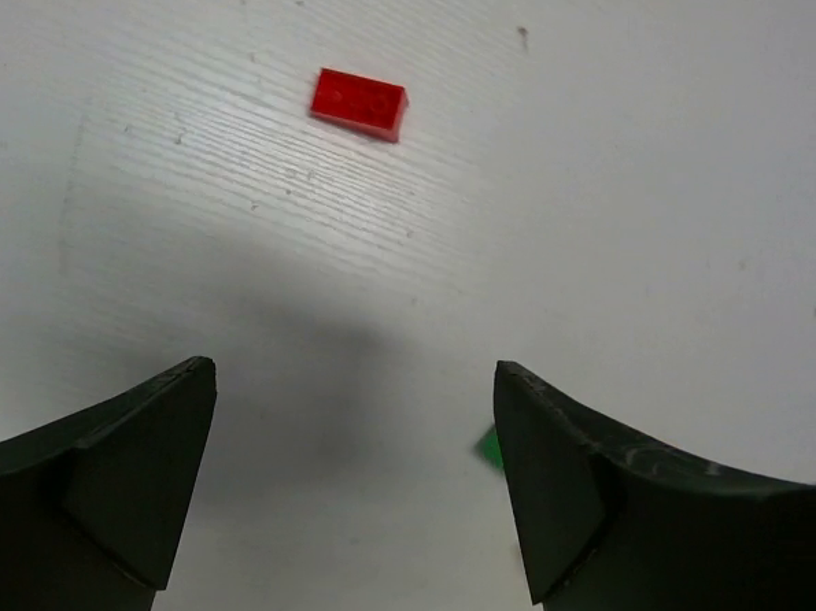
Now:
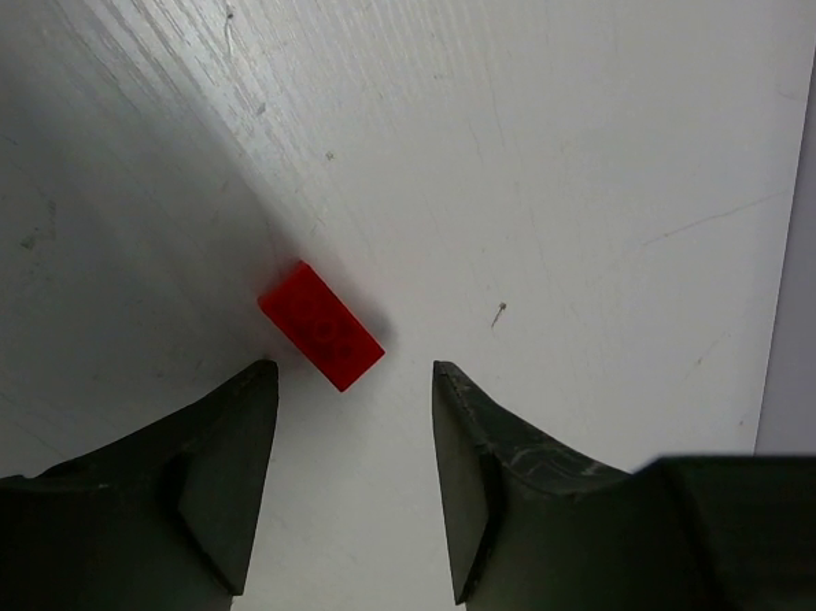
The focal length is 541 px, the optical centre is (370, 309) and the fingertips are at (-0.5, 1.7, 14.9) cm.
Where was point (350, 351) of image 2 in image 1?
[384, 102]
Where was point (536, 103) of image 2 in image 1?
out of view
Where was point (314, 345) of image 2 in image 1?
[354, 112]
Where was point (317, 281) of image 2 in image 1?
[333, 74]
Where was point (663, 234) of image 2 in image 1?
out of view
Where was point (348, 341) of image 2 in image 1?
[379, 97]
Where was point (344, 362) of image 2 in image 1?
[383, 111]
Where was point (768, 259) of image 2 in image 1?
out of view
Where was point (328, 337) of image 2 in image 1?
[362, 102]
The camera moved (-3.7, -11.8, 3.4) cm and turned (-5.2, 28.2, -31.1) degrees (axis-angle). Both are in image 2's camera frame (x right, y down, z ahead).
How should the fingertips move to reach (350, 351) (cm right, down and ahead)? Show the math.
Same point in image 1: (384, 102)
Lens distortion: small
Without the rotation = (384, 102) rotated by (5.2, -28.2, 31.1) degrees = (246, -3)
Parallax in y = -3 − 351 = -354 px
Pixels from centre = -3 − 309 = -312 px
Depth = (focal length × move down − pixels from centre × move ahead) / parallax = (541 × (-11.8) − (-312) × 3.4) / (-354) = (-6383.8 − (-1060.8)) / (-354) = -5323 / (-354) = 15.0 cm
Right of the camera = (x − centre x) × depth / focal length = (350 − 370) × 15.0 / 541 = -0.6 cm
Down from the camera = (y − centre y) × depth / focal length = (351 − 309) × 15.0 / 541 = 1.2 cm
From the fingertips = (right, down, depth) − fingertips = (-0.6, 1.2, 15.0) − (-0.5, 1.7, 14.9) = (-0.1, -0.5, 0.1) cm
Is that point where the fingertips would close? yes
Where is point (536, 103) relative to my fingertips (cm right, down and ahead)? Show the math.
Same point in image 1: out of view, so can't triangulate
Estimated depth ≈ 15.5 cm
Right of the camera = (x − centre x) × depth / focal length = (536 − 370) × 15.5 / 541 = 4.8 cm
Down from the camera = (y − centre y) × depth / focal length = (103 − 309) × 15.5 / 541 = -5.9 cm
From the fingertips = (right, down, depth) − fingertips = (4.8, -5.9, 15.5) − (-0.5, 1.7, 14.9) = (5.3, -7.6, 0.6) cm
Is that point where the fingertips would close? no
